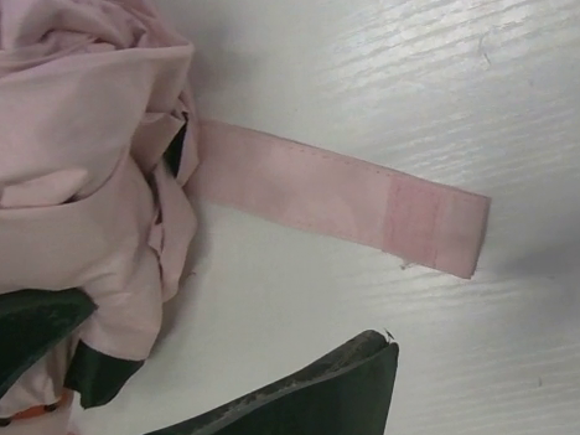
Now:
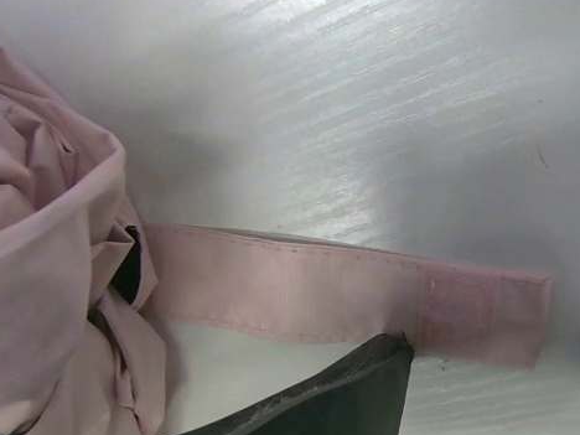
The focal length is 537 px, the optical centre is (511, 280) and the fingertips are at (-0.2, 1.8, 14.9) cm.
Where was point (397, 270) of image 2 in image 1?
[373, 177]
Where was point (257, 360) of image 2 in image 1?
[265, 243]
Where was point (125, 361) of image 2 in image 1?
[161, 216]
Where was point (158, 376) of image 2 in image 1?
[184, 241]
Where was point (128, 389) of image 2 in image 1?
[158, 236]
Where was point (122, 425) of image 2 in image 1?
[146, 262]
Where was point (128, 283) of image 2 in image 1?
[174, 156]
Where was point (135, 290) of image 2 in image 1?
[178, 162]
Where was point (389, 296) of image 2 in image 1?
[365, 197]
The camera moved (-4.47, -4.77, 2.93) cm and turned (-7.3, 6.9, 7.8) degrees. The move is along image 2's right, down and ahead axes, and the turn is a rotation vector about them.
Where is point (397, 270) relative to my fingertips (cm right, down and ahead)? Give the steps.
Same point in image 1: (373, 177)
Lens distortion: small
Without the rotation = (373, 177) rotated by (7.3, -6.9, -7.8) degrees = (277, 124)
Shift in y = 124 - 270 = -146 px
Pixels from centre = 124 - 280 = -156 px
Depth = (focal length · move down - pixels from centre · move ahead) / shift = (537 · (-4.77) - (-156) · 2.93) / (-146) = (-2561.49 - (-457.08)) / (-146) = -2104.41 / (-146) = 14.4 cm
Right of the camera = (x - centre x) · depth / focal length = (397 - 511) · 14.4 / 537 = -3.1 cm
Down from the camera = (y - centre y) · depth / focal length = (270 - 280) · 14.4 / 537 = -0.3 cm
Offset = (right, down, depth) - fingertips = (-3.1, -0.3, 14.4) - (-0.2, 1.8, 14.9) = (-2.9, -2.1, -0.5) cm
If I closed now, would that point be between the fingertips? maybe
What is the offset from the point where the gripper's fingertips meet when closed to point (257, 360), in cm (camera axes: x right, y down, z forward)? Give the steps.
Same point in image 1: (265, 243)
Lens distortion: small
Without the rotation = (265, 243) rotated by (7.3, -6.9, -7.8) degrees = (170, 210)
Shift in y = 210 - 360 = -150 px
Pixels from centre = 210 - 280 = -70 px
Depth = (focal length · move down - pixels from centre · move ahead) / shift = (537 · (-4.77) - (-70) · 2.93) / (-150) = (-2561.49 - (-205.1)) / (-150) = -2356.39 / (-150) = 15.7 cm
Right of the camera = (x - centre x) · depth / focal length = (257 - 511) · 15.7 / 537 = -7.4 cm
Down from the camera = (y - centre y) · depth / focal length = (360 - 280) · 15.7 / 537 = 2.3 cm
Offset = (right, down, depth) - fingertips = (-7.4, 2.3, 15.7) - (-0.2, 1.8, 14.9) = (-7.2, 0.5, 0.8) cm
If I closed now, would that point be between the fingertips? no
